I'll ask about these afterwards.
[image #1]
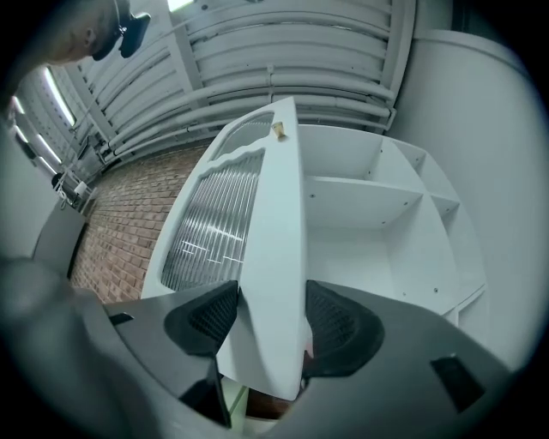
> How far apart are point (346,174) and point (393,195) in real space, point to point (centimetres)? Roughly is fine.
34 cm
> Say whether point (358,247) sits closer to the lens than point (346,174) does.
yes
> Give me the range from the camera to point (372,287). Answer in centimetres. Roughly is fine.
35 cm
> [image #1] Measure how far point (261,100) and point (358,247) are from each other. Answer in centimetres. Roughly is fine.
115 cm
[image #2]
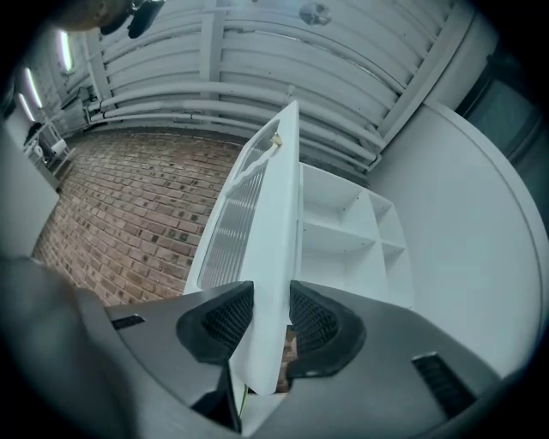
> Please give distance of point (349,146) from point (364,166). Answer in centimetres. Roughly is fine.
33 cm
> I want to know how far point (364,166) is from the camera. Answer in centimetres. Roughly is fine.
116 cm
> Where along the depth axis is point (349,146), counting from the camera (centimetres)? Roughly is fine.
100 cm
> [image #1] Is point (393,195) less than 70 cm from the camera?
yes
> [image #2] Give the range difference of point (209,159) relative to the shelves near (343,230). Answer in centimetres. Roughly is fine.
42 cm
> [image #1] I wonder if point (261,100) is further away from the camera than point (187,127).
no
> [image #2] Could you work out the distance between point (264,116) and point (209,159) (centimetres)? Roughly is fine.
57 cm
